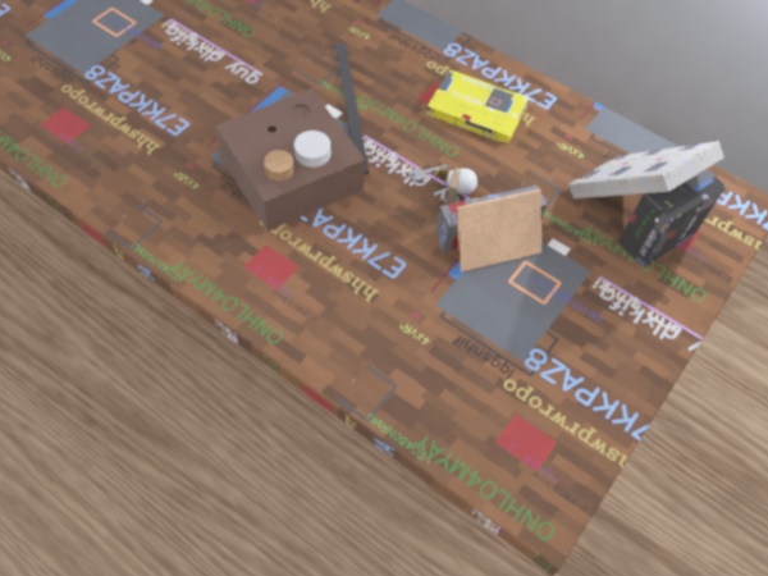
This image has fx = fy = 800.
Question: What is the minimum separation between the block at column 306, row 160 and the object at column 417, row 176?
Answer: 6.5 cm

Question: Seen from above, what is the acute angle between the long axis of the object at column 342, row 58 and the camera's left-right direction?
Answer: 81°

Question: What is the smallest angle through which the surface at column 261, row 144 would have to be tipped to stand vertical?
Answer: 90°

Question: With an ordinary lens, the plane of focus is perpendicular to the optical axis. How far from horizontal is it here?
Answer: 32°

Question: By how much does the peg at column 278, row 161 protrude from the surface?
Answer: 1.5 cm

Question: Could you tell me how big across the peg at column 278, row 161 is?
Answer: 3.5 cm

